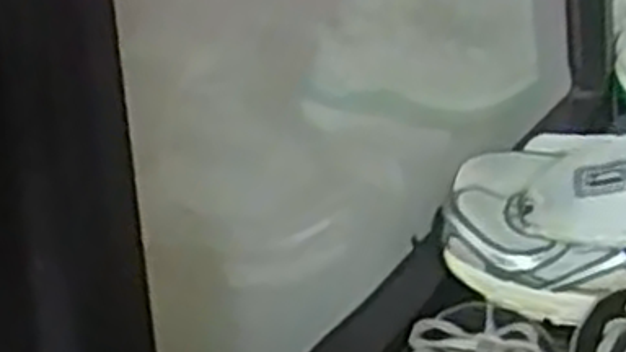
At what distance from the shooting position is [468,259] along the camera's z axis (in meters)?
0.746

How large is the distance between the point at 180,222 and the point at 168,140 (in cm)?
5.7

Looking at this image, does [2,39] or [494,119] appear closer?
[2,39]

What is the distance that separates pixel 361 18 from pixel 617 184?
635 millimetres

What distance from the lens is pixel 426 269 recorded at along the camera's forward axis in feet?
2.495

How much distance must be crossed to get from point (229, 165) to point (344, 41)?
0.477 metres

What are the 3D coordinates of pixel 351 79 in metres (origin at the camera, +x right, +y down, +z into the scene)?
(0.041, -0.103, 1.267)

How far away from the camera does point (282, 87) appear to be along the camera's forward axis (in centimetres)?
128.4

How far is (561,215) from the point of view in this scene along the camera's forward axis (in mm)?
733

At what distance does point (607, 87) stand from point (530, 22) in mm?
103

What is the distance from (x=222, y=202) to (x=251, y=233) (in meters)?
0.030

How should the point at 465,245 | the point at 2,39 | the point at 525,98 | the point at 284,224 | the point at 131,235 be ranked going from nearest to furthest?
1. the point at 2,39
2. the point at 131,235
3. the point at 465,245
4. the point at 284,224
5. the point at 525,98

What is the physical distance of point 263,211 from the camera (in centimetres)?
83.4

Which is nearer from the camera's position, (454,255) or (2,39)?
(2,39)

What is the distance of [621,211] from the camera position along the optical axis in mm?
717

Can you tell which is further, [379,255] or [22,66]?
[379,255]

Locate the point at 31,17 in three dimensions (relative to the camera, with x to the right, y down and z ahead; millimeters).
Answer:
(-82, -47, 354)

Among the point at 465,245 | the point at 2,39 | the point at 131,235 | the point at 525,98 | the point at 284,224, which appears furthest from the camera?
the point at 525,98

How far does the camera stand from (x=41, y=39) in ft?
1.176

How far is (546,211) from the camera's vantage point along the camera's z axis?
739mm

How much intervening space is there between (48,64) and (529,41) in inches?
36.33

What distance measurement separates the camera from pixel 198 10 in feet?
4.374

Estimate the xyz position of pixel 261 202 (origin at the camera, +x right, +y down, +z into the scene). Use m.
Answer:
(-0.035, 0.019, 0.834)
